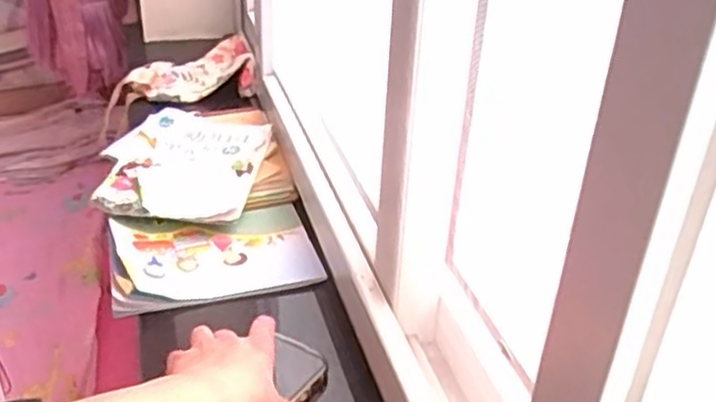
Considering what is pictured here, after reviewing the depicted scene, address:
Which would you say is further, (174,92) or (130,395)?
(174,92)

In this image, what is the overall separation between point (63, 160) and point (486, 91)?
1164 millimetres

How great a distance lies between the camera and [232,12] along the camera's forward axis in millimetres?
1337

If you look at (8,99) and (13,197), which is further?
(8,99)

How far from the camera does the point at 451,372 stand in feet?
2.044

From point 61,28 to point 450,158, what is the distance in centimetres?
111.3

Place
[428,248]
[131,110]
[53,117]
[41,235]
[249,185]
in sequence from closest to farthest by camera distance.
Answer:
[428,248] < [249,185] < [131,110] < [41,235] < [53,117]

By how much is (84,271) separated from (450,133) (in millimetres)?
1001

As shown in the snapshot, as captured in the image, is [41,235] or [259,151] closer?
[259,151]

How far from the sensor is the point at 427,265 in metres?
0.615

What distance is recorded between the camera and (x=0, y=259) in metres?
1.387

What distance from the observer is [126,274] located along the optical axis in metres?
0.705

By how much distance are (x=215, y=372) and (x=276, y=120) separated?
0.515 m

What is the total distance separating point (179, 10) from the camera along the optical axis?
4.457 feet

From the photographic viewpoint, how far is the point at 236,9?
52.04 inches

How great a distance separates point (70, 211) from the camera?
1417 mm

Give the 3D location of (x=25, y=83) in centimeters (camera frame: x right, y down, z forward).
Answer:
(-75.0, -26.5, 163.1)

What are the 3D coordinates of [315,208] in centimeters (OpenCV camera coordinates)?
(-5.0, 0.8, 83.9)

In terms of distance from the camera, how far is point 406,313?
0.617 metres

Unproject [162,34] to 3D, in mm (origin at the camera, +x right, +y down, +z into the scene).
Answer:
(-361, -308, 1339)

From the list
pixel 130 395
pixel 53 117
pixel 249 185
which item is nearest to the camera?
pixel 130 395

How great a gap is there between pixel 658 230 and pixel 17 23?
171.7cm

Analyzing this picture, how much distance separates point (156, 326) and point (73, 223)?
789 millimetres
